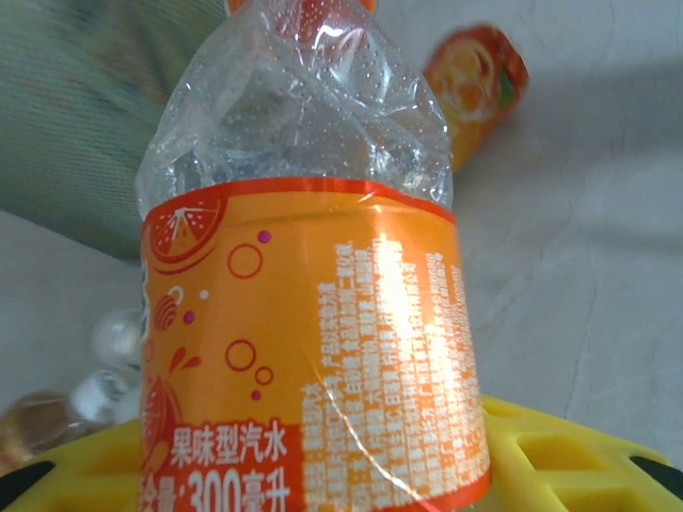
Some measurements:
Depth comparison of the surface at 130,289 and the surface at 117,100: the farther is the surface at 130,289.
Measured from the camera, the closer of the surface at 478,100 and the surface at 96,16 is the surface at 96,16.
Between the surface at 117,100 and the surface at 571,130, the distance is 10.7 inches.
